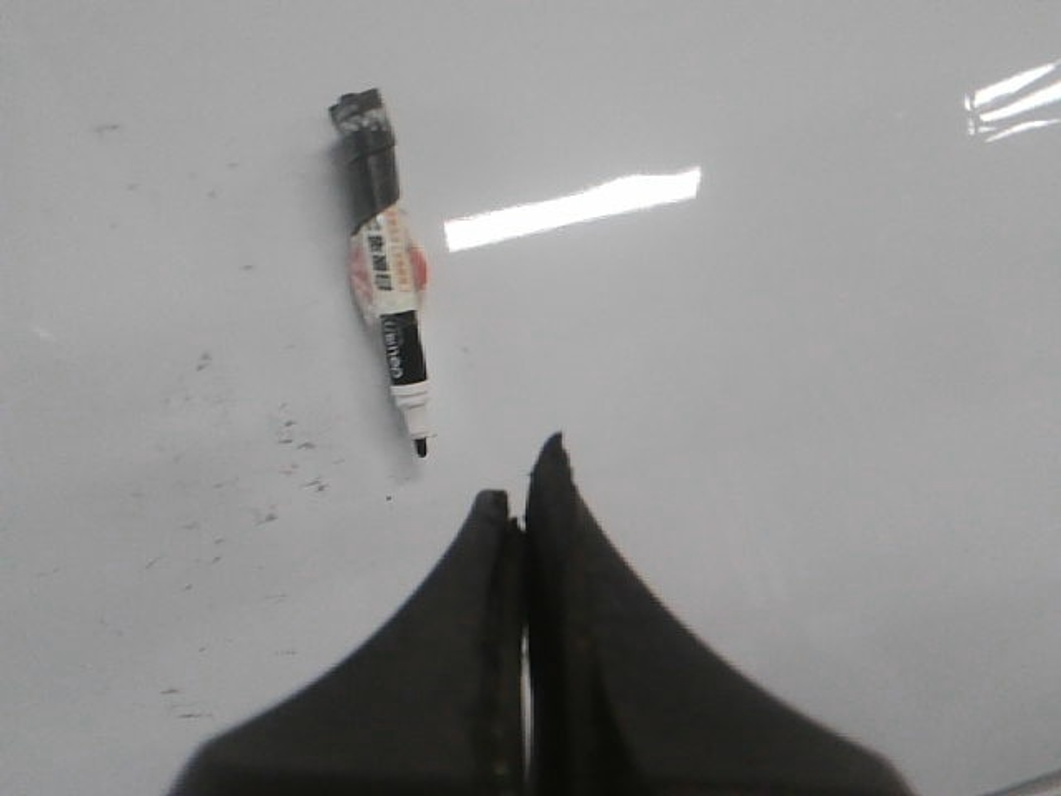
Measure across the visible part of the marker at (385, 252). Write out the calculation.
Actual span ~ 12.2 cm
Edges: (366, 92), (407, 426)
Apparent span = sqrt((407 - 366)**2 + (426 - 92)**2) = 337 px
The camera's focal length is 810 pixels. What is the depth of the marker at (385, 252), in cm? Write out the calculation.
Depth = focal length * actual span / apparent span = 810 * 12.2 / 337 = 29.3 cm
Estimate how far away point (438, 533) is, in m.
0.339
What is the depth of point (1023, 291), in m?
0.365
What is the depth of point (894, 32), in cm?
34.0
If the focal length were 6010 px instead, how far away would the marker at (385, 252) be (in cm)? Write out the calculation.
Depth = focal length * actual span / apparent span = 6010 * 12.2 / 337 = 217.6 cm
